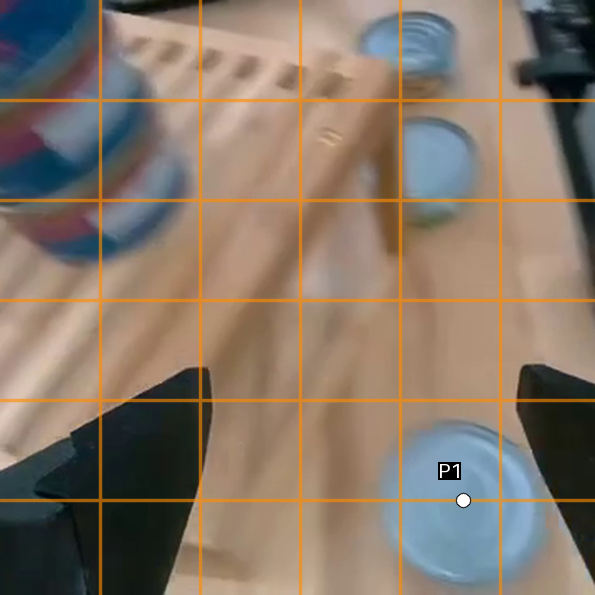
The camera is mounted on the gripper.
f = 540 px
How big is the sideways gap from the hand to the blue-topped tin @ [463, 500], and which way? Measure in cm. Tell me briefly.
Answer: That's 7.1 cm to the right.
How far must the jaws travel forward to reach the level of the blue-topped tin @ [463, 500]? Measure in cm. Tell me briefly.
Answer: About 13.8 cm, forward only.
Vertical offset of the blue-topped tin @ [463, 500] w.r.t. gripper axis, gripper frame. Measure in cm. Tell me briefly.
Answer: Go 14.3 cm down.
